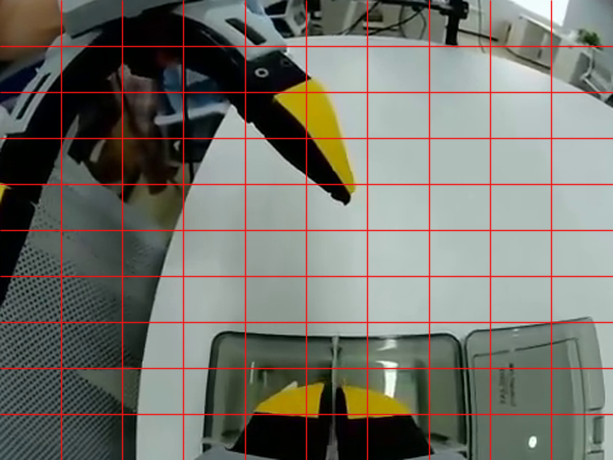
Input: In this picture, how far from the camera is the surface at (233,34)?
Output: 0.098 meters
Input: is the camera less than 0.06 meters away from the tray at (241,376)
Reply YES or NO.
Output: NO
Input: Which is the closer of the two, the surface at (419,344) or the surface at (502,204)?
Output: the surface at (419,344)
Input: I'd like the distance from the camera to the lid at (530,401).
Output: 0.093 meters
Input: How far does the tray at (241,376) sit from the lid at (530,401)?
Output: 0.166 meters
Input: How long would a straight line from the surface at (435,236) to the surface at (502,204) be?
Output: 0.084 meters
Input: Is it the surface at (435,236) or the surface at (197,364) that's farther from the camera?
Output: the surface at (435,236)
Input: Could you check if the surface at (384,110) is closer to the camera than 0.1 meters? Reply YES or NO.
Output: NO
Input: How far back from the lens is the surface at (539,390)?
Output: 0.095 meters
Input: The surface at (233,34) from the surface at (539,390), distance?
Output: 0.239 meters
